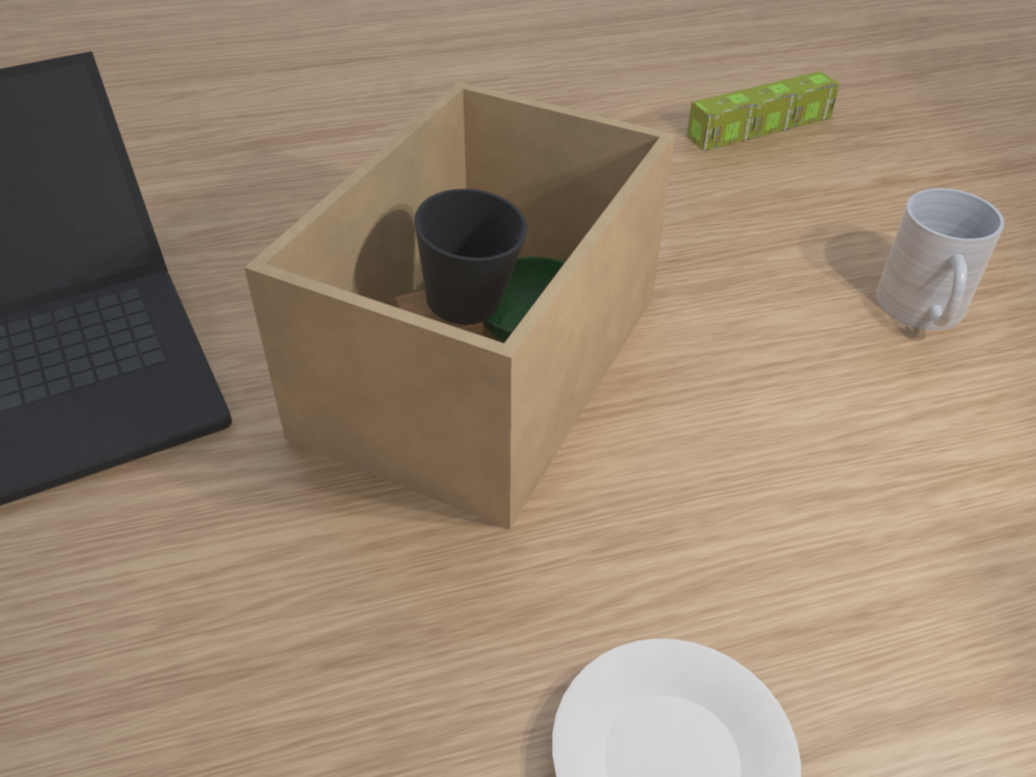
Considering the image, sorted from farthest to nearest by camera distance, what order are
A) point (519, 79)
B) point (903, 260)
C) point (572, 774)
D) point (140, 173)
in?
point (519, 79) → point (140, 173) → point (903, 260) → point (572, 774)

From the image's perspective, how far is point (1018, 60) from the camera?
1.252 metres

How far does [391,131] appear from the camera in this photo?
1.104 meters

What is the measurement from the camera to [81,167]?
33.40 inches

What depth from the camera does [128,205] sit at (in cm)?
86.9

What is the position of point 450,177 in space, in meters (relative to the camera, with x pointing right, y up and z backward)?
(-0.061, 0.190, -0.854)

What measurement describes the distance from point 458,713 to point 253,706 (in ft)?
0.422

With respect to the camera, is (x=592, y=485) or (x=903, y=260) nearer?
(x=592, y=485)

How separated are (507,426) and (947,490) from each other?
35.5 centimetres

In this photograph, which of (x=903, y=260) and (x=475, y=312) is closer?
(x=475, y=312)

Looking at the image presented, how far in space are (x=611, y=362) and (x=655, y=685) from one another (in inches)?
11.99

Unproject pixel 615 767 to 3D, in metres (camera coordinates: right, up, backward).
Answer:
(0.058, -0.225, -0.565)

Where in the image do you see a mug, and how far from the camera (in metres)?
(938,258), 0.809 metres

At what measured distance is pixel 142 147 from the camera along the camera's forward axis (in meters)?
1.074

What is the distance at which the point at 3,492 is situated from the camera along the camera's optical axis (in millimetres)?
699

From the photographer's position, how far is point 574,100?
116.2cm

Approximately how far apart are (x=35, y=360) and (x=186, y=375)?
0.429 ft

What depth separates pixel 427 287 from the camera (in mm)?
750
